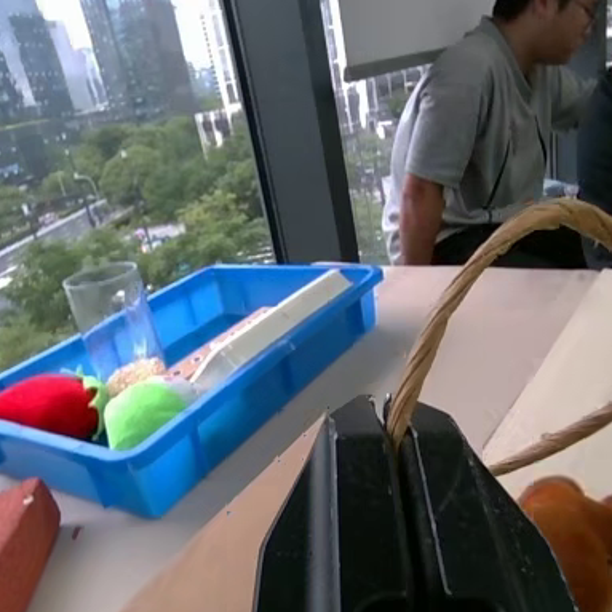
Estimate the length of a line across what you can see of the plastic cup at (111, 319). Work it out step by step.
Actual size: about 5.6 cm
Edge pixels: (79, 330), (148, 307)
Apparent size = sqrt((148 - 79)^2 + (330 - 307)^2) = 73 px
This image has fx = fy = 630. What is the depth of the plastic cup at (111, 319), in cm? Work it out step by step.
Depth = focal length * actual size / apparent size = 630 * 5.6 / 73 = 48.3 cm
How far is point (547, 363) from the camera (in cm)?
49.6
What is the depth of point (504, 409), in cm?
44.8
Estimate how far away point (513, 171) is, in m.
1.20
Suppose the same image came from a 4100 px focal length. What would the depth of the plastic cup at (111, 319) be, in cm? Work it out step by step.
Depth = focal length * actual size / apparent size = 4100 * 5.6 / 73 = 314.5 cm
